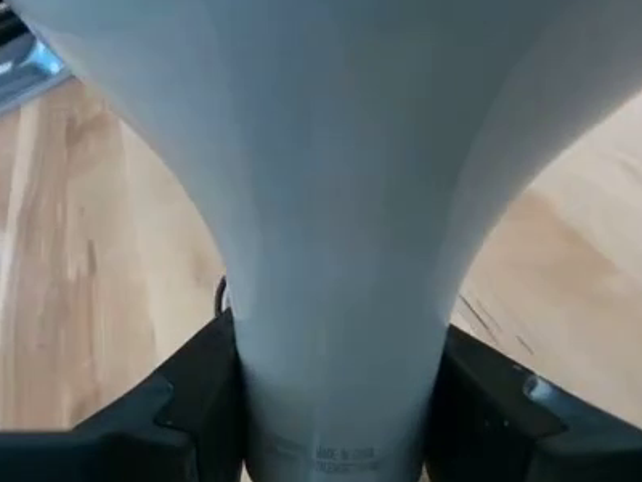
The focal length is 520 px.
### What's the distance to the surface at (610, 331) from the camera position?
18.3 cm

### how far apart the surface at (607, 325) and the surface at (376, 10)
17.5 cm

### What's the camera depth reading for the surface at (435, 465)?
8.8 cm

### From the camera's point of view, which is nearer: the surface at (52, 245) or the surface at (607, 325)?
the surface at (607, 325)

### So how far away from us is the surface at (87, 124) in this picture?
38.3 cm

### Find the depth of the surface at (376, 10).
4.5 cm

